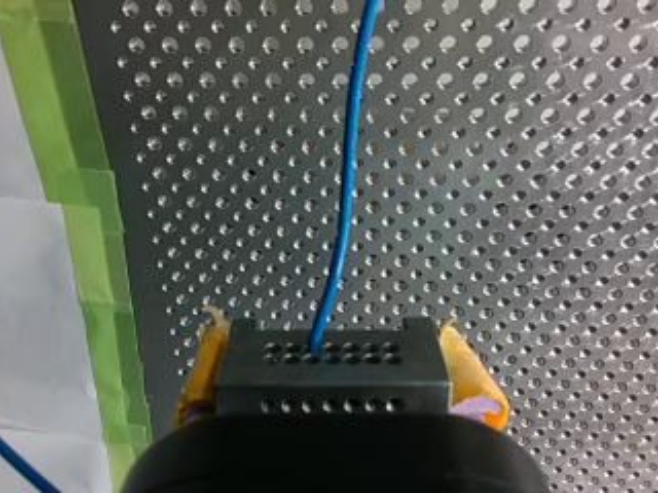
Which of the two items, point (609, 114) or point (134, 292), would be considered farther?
point (134, 292)

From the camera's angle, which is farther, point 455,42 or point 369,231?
point 369,231

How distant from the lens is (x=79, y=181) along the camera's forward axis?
41.6cm

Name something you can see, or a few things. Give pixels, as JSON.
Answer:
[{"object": "connector", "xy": [334, 362]}]

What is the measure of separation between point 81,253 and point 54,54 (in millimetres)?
140

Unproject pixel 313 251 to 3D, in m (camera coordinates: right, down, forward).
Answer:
(-0.011, 0.004, 0.424)

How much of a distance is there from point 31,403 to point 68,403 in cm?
3.8

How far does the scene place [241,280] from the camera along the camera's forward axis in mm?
441

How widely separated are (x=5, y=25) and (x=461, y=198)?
294 millimetres

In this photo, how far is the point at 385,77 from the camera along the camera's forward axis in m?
0.361

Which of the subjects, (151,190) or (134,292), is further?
(134,292)

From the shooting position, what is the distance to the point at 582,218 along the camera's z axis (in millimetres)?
391

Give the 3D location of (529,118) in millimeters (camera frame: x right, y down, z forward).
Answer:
(116, -74, 364)

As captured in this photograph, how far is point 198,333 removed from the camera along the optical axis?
471mm

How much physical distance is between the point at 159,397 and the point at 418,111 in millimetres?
314

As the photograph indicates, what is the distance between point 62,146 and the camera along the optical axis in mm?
404

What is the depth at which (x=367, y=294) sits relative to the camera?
43.6 cm

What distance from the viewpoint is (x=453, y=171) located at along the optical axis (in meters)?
0.384
